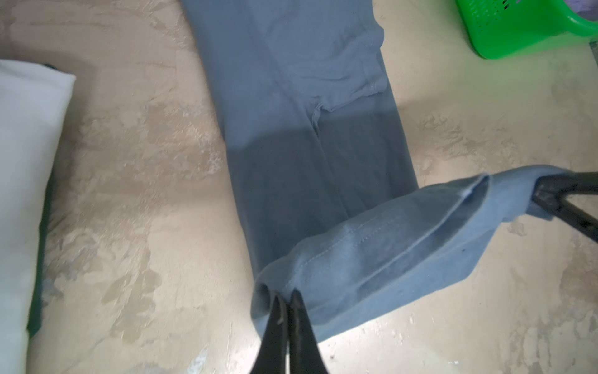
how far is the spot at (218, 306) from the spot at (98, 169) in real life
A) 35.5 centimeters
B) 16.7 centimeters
B) 16.7 centimeters
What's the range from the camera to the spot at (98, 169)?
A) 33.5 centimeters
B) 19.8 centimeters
B) 19.8 centimeters
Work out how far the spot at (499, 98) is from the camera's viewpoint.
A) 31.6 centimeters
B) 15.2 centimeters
A) 31.6 centimeters
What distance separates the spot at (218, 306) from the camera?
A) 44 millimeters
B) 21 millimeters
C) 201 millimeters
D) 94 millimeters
C) 201 millimeters
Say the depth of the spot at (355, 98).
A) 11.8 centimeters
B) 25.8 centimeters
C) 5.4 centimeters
B) 25.8 centimeters
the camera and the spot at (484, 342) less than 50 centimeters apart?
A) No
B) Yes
B) Yes
